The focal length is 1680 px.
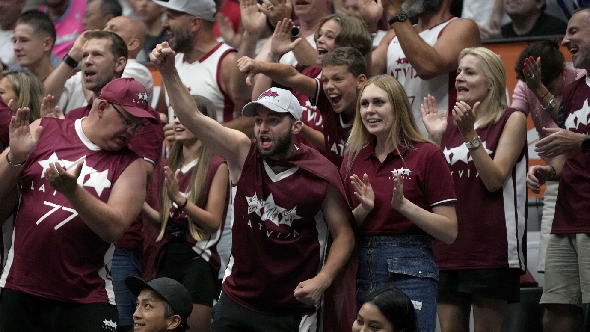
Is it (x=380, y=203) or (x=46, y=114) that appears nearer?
(x=380, y=203)

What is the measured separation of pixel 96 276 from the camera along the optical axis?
9.17 metres

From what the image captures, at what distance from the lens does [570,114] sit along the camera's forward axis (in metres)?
10.7

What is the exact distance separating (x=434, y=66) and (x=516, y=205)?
1.52m

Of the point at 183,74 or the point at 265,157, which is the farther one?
the point at 183,74

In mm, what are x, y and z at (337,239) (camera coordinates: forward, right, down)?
(8727, 221, 382)

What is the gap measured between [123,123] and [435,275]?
193 centimetres

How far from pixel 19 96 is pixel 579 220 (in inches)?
147

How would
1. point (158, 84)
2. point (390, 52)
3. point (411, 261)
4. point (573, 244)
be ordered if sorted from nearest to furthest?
point (411, 261), point (573, 244), point (390, 52), point (158, 84)

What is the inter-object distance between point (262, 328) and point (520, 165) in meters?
2.41

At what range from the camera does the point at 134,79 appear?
9663 mm

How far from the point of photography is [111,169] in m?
9.12

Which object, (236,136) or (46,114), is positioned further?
(46,114)

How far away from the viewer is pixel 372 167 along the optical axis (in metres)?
9.14

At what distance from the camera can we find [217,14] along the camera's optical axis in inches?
639

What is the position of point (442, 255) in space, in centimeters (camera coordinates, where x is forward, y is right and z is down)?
(1020, 90, 55)

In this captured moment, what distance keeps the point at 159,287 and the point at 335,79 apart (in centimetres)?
183

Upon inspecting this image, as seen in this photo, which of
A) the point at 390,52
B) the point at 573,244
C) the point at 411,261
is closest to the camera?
the point at 411,261

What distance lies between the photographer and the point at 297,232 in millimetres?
8757

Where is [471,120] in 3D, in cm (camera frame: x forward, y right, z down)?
(963, 101, -26)

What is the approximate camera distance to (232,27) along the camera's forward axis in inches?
634

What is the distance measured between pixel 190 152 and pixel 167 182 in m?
1.32

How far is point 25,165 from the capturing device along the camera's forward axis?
9.16 metres
